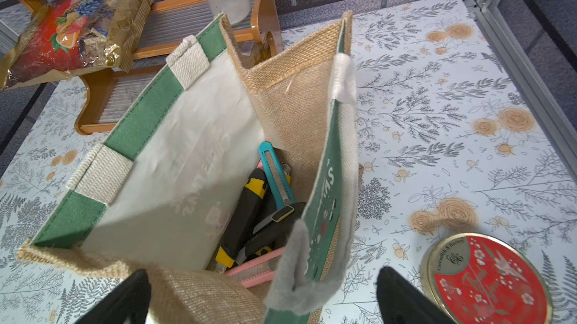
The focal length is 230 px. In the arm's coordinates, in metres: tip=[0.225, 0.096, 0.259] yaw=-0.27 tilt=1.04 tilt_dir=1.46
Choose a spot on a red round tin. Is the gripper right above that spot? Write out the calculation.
Red round tin: pixel (488, 289)
Spot straight below the gripper: (267, 283)
Offset right in the image ~ 0.184 m
Offset up in the image ~ 0.006 m (measured parallel to the ground, though from here the point appears below the landing spot)
Image right, in the arm's axes = (cos(yaw), sin(yaw)) = (cos(-0.27), sin(-0.27)) = (0.964, -0.267)
Image up, in the arm's axes = (-sin(yaw), cos(yaw)) = (0.267, 0.964)
Move = offset right * image right + offset up * image up = 0.184 * (0.964, -0.267) + 0.006 * (0.267, 0.964) = (0.179, -0.043) m
Target = tip + move = (0.225, 0.096) + (0.179, -0.043) = (0.404, 0.053) m
Distance to move = sqrt(0.179**2 + (-0.043)**2) = 0.184 m
Lined up (within 0.02 m)? 0.184 >= 0.02, so no
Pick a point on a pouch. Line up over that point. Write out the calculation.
Pouch: pixel (177, 163)
Spot straight below the gripper: (267, 283)
Offset right in the image ~ -0.119 m
Offset up in the image ~ 0.114 m
Image right, in the arm's axes = (cos(yaw), sin(yaw)) = (cos(-0.27), sin(-0.27)) = (0.964, -0.267)
Image up, in the arm's axes = (-sin(yaw), cos(yaw)) = (0.267, 0.964)
Move = offset right * image right + offset up * image up = -0.119 * (0.964, -0.267) + 0.114 * (0.267, 0.964) = (-0.084, 0.142) m
Target = tip + move = (0.225, 0.096) + (-0.084, 0.142) = (0.141, 0.238) m
Distance to move = sqrt((-0.084)**2 + 0.142**2) = 0.165 m
Lined up before moving (within 0.02 m)? 0.165 >= 0.02, so no
